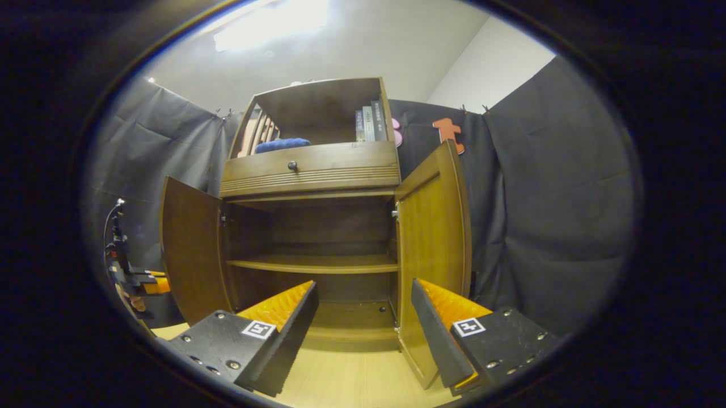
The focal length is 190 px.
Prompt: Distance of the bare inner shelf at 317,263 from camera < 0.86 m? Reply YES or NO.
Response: YES

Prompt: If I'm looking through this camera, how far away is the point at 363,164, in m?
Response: 0.468 m

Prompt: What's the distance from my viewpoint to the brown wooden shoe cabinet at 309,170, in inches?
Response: 18.2 in

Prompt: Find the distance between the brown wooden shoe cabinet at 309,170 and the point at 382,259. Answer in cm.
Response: 38.9 cm

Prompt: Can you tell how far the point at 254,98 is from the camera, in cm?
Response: 59.3 cm

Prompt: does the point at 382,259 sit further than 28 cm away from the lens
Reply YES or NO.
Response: YES

